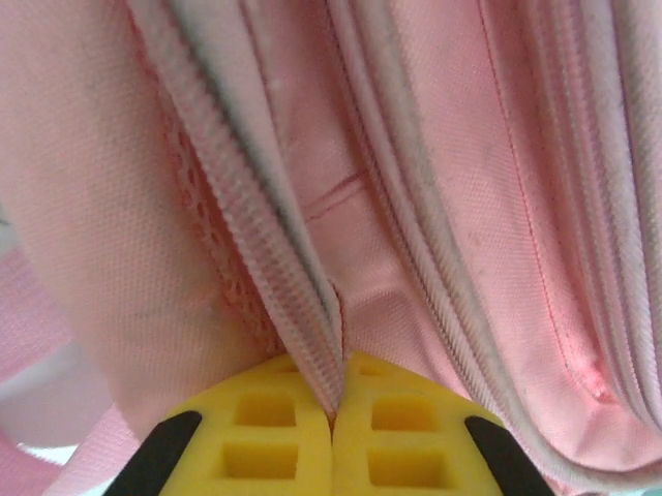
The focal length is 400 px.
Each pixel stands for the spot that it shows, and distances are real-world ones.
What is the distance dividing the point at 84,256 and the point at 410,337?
7.3 cm

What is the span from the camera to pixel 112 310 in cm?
7.4

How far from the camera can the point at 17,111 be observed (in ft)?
0.201

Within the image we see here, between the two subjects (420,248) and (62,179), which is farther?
(420,248)

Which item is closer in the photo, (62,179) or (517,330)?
(62,179)

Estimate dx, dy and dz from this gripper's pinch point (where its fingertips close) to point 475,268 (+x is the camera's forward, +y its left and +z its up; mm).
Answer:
(3, -35, 25)

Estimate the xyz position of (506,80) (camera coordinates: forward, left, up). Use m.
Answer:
(0.088, -0.039, 0.037)

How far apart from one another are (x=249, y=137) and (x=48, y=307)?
0.238 feet

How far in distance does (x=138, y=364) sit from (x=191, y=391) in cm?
1.2

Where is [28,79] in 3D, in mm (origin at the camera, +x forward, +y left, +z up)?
(59, 45, 25)

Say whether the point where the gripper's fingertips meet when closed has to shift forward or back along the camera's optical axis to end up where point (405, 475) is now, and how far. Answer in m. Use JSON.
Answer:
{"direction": "back", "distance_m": 0.035}

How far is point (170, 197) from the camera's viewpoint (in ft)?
0.221

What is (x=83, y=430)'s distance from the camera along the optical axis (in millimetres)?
107

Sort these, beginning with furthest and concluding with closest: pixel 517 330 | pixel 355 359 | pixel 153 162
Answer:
pixel 517 330 → pixel 355 359 → pixel 153 162

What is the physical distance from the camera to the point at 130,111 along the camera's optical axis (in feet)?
0.200

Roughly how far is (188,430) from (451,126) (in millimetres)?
76

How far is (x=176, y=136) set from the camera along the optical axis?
64 millimetres

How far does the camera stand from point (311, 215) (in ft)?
0.278

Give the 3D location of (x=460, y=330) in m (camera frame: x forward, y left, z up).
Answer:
(0.099, -0.032, -0.020)

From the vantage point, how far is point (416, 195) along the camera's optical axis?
0.085 m

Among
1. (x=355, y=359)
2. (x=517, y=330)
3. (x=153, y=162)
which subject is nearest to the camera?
(x=153, y=162)

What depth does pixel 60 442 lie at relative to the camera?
10.7 centimetres

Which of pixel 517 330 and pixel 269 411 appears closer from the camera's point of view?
pixel 269 411

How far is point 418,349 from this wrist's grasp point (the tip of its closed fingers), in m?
0.023

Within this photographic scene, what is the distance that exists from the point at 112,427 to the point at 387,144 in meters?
0.102

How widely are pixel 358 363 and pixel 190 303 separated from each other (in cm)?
3.6

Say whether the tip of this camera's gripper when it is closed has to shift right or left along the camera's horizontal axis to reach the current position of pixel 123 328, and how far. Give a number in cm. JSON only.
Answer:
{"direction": "left", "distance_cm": 4.0}
